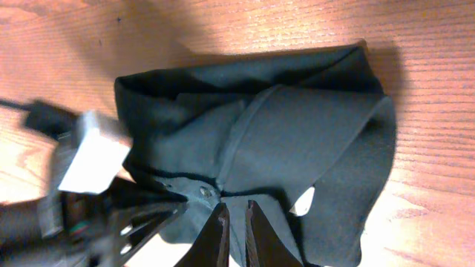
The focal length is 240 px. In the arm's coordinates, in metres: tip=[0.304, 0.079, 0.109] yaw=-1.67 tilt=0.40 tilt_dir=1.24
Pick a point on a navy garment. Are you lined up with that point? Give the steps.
Navy garment: pixel (257, 129)
Going straight down, the gripper lands at: (276, 155)
Gap right in the picture: about -0.014 m
Gap up in the picture: about 0.014 m
Picture right, in the arm's axes = (cos(yaw), sin(yaw)) = (cos(-1.67), sin(-1.67)) = (-0.099, -0.995)
Picture up, in the arm's axes = (-sin(yaw), cos(yaw)) = (0.995, -0.099)
Move = gap right * picture right + gap up * picture up = -0.014 * (-0.099, -0.995) + 0.014 * (0.995, -0.099) = (0.015, 0.013) m
New position = tip + move = (0.304, 0.079) + (0.015, 0.013) = (0.319, 0.092) m
Distance to move = sqrt(0.015^2 + 0.013^2) = 0.01985 m
Lined up (within 0.02 m)? 0.01985 < 0.02, so yes
